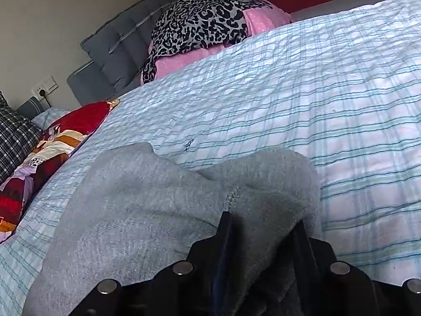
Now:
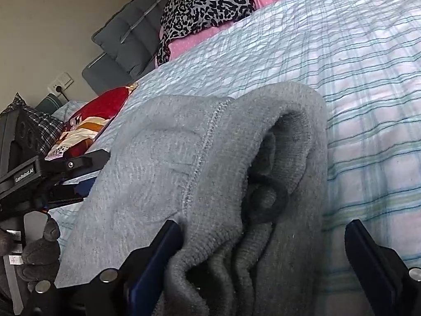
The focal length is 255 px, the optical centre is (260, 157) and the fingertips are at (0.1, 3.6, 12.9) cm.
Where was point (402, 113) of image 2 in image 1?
[402, 195]
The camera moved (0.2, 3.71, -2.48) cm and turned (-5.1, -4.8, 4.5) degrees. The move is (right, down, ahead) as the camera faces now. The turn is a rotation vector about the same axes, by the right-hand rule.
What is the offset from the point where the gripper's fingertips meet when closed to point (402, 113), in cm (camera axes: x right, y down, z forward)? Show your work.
In image 1: (402, 195)
Lens distortion: too large to triangulate
Estimated depth ≈ 16.8 cm
Right of the camera ≈ 10.6 cm
Down from the camera ≈ -3.3 cm
From the fingertips = (right, down, depth) - fingertips = (10.6, -3.3, 16.8) - (0.1, 3.6, 12.9) = (10.5, -6.9, 3.9) cm
Between the fingers? no
